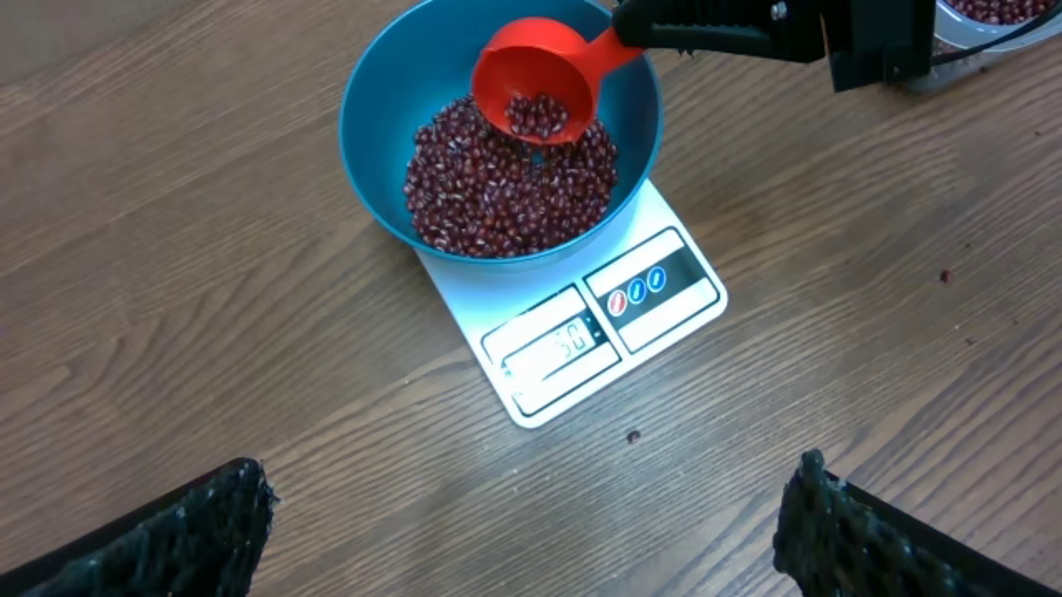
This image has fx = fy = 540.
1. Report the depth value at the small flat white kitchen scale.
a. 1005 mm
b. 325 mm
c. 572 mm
b.
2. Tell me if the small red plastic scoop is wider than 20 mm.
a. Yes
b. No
a.
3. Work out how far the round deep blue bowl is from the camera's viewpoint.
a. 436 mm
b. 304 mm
b.
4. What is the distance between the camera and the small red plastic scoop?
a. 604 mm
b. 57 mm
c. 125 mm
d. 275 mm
d.
